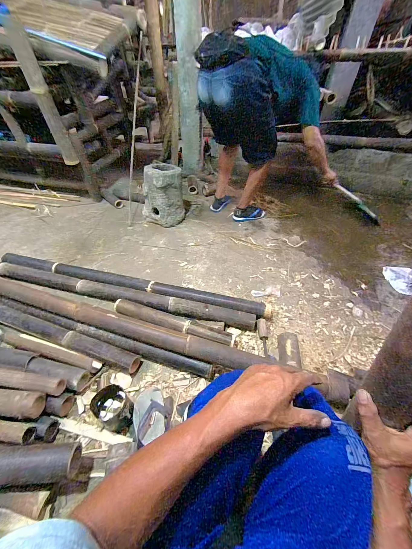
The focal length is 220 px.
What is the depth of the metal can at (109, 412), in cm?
71.7
